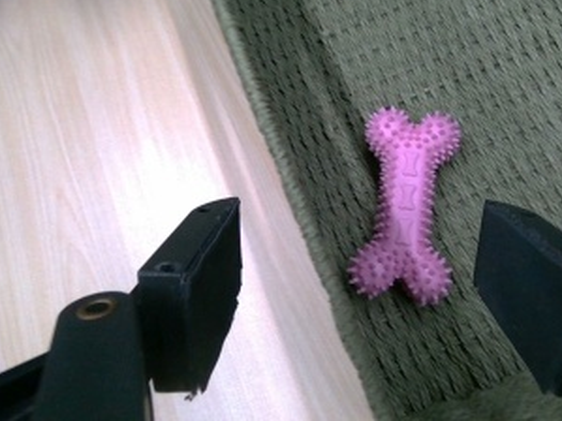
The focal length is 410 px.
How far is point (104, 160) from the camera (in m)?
0.303
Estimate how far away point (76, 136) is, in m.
0.312
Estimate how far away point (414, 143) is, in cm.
24.5
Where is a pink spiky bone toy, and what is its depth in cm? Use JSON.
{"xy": [408, 203], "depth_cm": 23.5}
